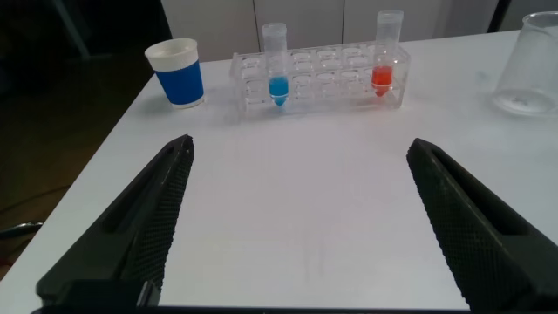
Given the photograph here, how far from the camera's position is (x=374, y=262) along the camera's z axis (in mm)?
234

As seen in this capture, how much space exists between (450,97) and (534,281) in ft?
1.381

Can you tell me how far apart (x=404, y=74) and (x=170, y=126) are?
1.126ft

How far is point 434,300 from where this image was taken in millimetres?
207

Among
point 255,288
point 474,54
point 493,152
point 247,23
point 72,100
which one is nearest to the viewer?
point 255,288

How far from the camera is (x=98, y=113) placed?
208.5 centimetres

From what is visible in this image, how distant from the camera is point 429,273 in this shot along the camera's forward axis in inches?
8.77

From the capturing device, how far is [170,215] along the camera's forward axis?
92mm

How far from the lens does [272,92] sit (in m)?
0.394

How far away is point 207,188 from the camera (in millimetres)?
319

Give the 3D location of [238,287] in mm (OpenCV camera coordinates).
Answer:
(-29, 108, 230)

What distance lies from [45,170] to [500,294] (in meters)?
2.098

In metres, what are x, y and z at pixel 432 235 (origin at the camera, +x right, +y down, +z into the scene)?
(0.140, 0.070, 0.248)

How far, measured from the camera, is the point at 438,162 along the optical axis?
0.098 m

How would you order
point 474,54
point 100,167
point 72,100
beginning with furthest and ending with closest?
point 72,100
point 474,54
point 100,167

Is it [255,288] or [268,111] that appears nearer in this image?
[255,288]

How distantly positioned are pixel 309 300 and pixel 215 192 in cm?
15.2

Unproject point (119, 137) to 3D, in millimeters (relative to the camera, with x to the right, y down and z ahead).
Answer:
(-231, -28, 420)

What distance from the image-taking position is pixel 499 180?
28.6 cm

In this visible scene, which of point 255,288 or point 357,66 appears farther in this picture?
point 357,66

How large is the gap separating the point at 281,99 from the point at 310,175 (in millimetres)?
137

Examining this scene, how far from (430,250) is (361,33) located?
1.227 metres
